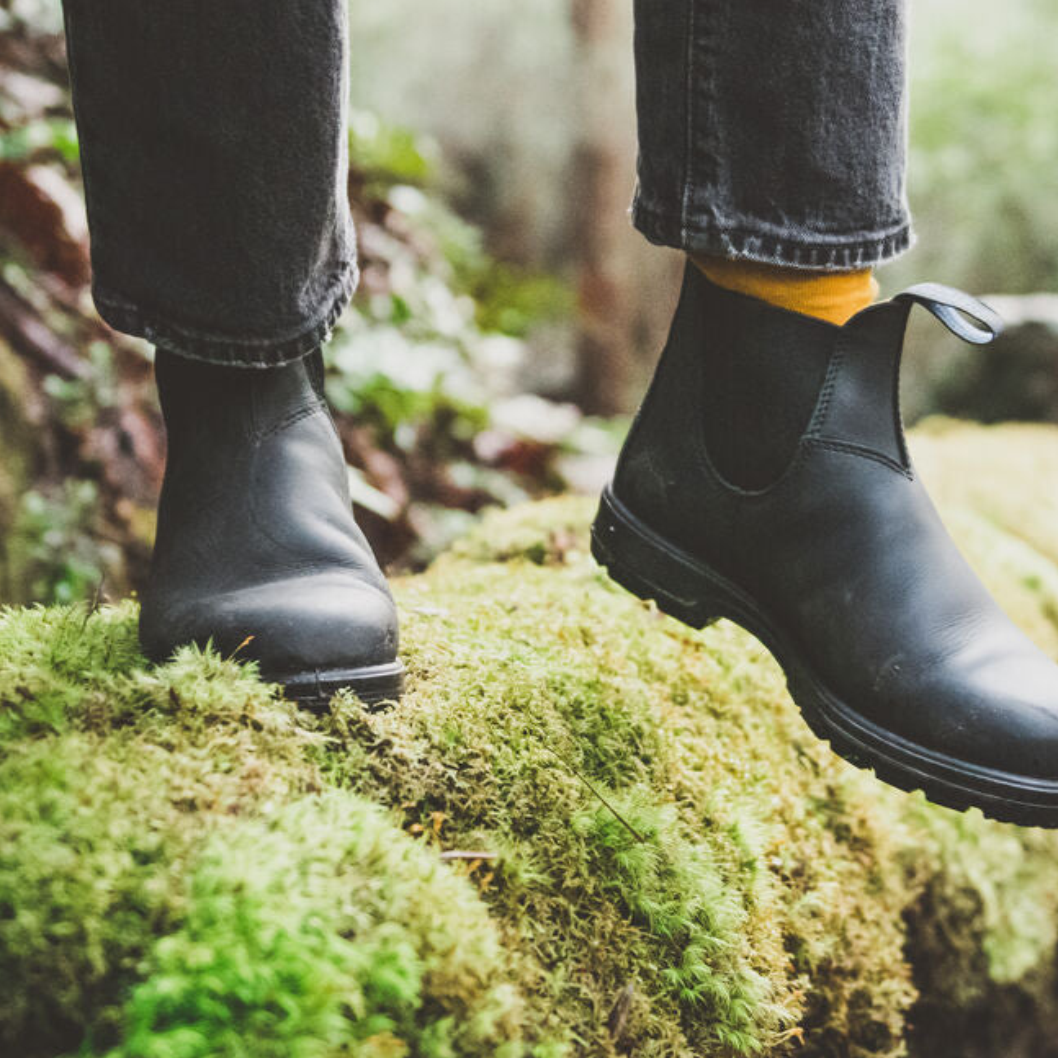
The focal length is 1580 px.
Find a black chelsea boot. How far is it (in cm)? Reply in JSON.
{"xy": [844, 555], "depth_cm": 70.0}
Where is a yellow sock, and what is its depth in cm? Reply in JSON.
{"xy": [795, 288], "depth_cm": 70.3}
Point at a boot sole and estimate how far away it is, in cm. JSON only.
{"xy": [813, 699], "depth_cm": 69.9}
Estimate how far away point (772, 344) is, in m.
0.706
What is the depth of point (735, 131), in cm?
66.8
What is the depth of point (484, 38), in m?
5.519
